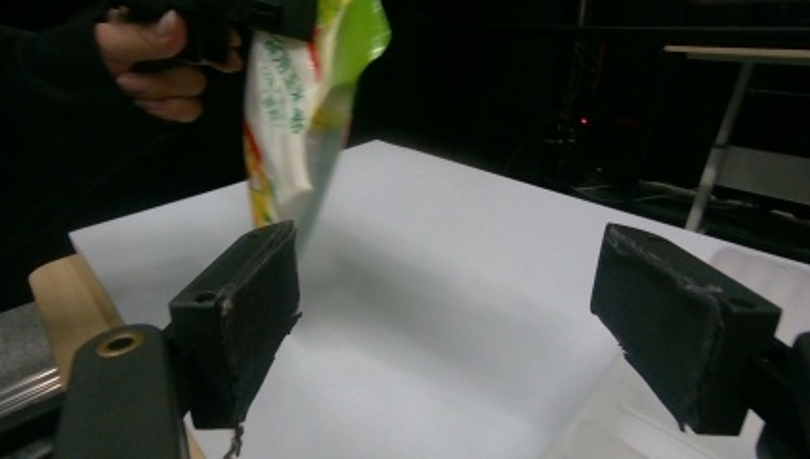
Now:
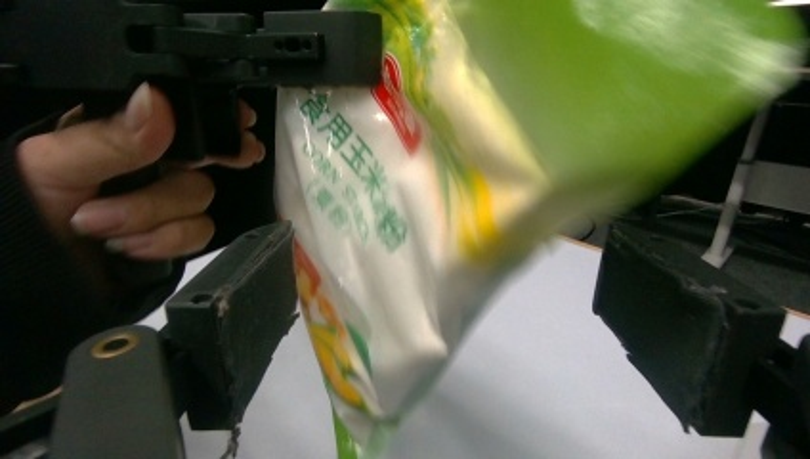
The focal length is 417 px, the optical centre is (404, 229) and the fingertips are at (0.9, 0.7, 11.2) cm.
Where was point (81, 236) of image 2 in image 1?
[120, 90]
